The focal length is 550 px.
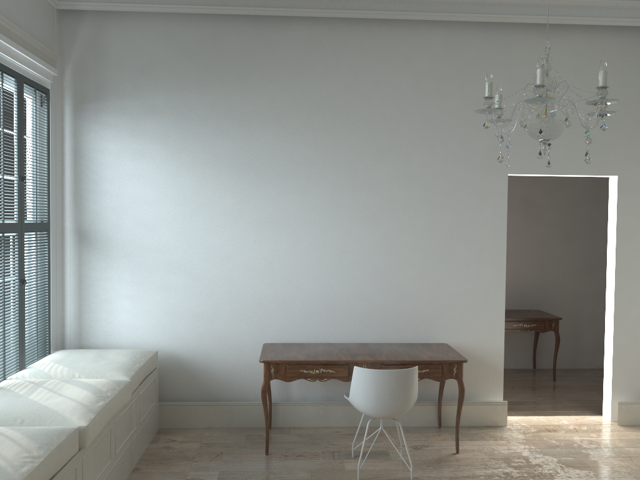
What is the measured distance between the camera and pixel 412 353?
4.00 m

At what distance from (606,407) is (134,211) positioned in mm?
4150

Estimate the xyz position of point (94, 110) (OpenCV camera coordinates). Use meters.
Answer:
(-1.73, -1.00, 4.26)

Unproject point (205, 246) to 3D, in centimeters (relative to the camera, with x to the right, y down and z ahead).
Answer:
(-90, 5, 433)

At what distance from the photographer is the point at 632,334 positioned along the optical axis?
4.52 metres

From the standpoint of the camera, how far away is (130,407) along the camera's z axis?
138 inches

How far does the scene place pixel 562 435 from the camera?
4.21m

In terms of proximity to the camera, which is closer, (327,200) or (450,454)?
(450,454)

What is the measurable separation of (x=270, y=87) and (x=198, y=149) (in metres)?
0.74

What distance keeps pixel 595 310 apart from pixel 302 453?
13.2 feet

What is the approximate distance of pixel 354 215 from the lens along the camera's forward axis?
438 centimetres

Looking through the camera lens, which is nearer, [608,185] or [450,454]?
[450,454]

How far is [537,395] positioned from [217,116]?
3.83 meters

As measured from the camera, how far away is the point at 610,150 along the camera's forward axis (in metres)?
4.46

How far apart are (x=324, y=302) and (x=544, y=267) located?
3006 millimetres

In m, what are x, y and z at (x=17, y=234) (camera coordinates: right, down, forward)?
(-1.94, -0.04, 3.56)

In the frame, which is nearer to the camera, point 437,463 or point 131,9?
point 437,463

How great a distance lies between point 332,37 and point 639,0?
238cm

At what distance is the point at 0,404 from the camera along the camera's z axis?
2.87m

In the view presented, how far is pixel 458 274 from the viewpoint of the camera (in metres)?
4.44

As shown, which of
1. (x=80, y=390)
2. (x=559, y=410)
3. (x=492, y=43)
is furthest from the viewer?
(x=559, y=410)

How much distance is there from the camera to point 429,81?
4.38 metres

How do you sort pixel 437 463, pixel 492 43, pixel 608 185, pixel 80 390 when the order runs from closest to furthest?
pixel 80 390
pixel 437 463
pixel 492 43
pixel 608 185
